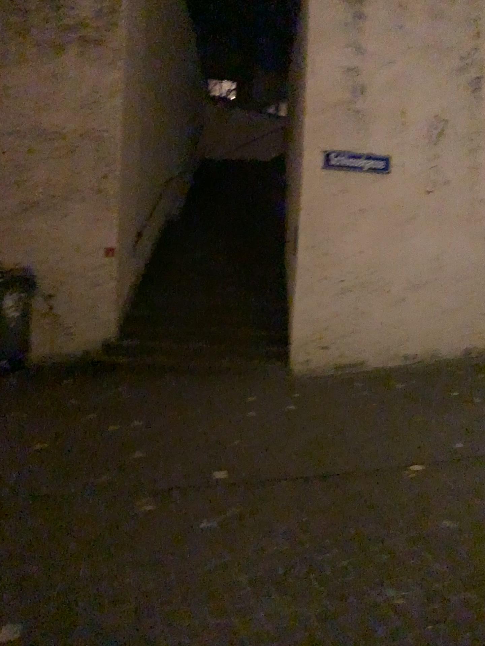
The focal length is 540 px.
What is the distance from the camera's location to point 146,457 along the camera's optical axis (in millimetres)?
4098

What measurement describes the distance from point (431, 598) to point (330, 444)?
2051mm

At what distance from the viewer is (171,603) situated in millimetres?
2318

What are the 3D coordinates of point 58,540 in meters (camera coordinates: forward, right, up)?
(2.84, -0.97, -1.19)

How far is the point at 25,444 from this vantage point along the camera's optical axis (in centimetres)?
433

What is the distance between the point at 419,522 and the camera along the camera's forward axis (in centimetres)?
308

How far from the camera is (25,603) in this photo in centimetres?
230

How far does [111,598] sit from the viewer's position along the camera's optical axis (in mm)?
2348

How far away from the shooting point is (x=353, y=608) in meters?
2.29

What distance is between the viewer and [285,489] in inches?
139

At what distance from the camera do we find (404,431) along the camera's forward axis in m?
4.68

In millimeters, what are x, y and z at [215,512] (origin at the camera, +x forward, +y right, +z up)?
(3197, -160, -1171)

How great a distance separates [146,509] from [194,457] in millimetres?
929

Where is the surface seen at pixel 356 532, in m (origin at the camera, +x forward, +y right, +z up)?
(2.95, 0.63, -1.19)

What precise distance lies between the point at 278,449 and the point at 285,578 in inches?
70.6
